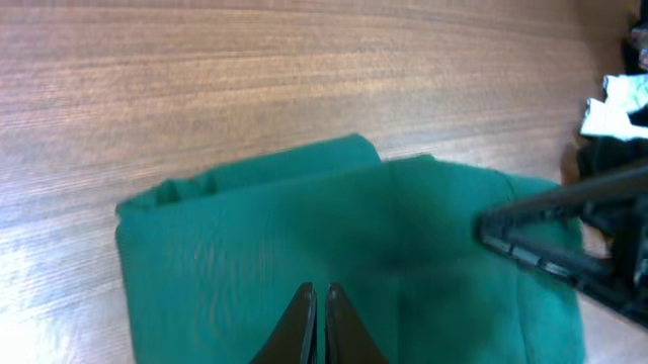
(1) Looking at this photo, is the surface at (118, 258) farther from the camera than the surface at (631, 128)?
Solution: No
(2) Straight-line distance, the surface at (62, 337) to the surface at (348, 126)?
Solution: 21.9 centimetres
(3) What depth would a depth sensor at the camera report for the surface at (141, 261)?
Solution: 17.7 centimetres
